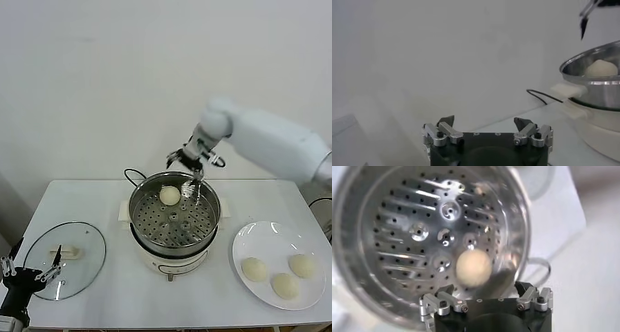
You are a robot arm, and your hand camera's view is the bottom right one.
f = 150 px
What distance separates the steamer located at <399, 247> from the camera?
10.5 inches
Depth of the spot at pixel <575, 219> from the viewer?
24.6 inches
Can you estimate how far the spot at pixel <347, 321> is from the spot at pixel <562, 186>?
32.0 inches
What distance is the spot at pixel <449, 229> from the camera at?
11.7 inches
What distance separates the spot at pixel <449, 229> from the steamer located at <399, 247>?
3.8 inches
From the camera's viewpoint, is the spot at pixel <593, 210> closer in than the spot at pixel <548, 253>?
No
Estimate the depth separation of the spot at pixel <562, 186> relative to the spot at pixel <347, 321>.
8.5 inches
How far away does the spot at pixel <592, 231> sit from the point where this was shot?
23.6 inches
